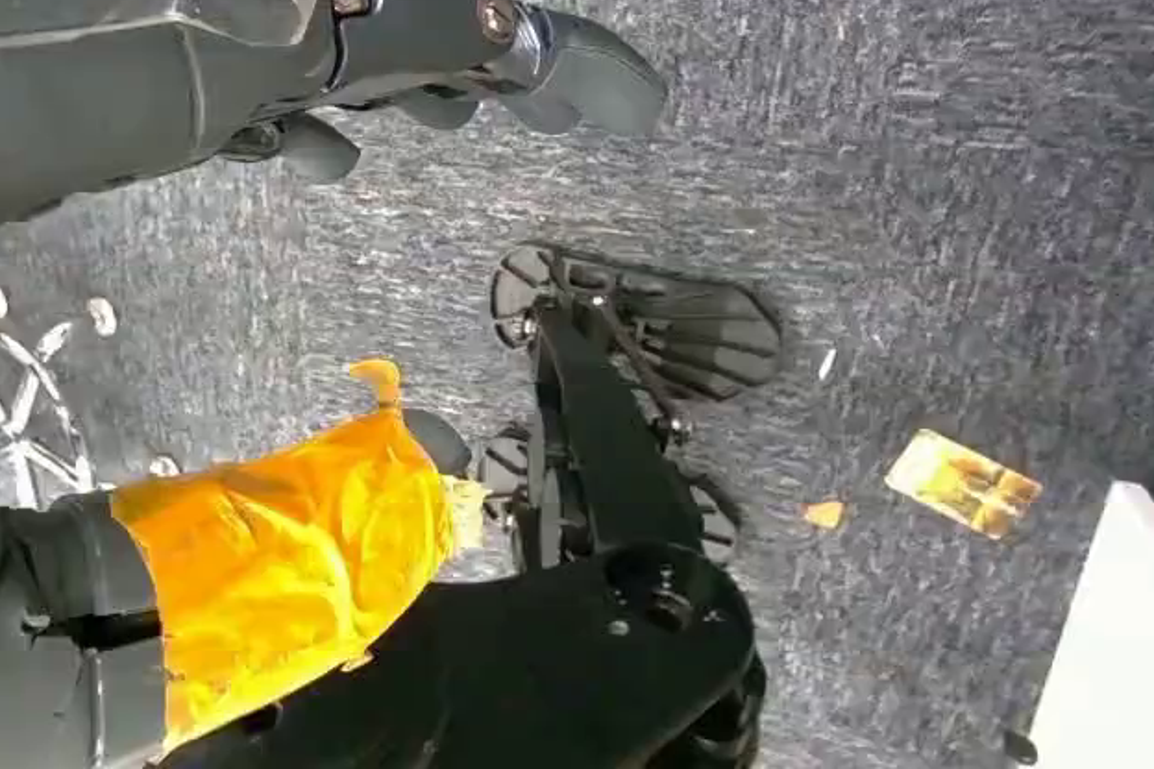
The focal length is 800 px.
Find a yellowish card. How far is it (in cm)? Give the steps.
Location: (964, 481)
Endpoints: (947, 516), (978, 453)
Apparent size = sqrt((978 - 947)**2 + (516 - 453)**2) = 70 px
Physical size ~ 5.4 cm
Depth = focal length * physical size / apparent size = 800 * 5.4 / 70 = 61.7 cm
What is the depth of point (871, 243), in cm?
56.2
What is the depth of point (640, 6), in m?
0.59
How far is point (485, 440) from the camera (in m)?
0.76
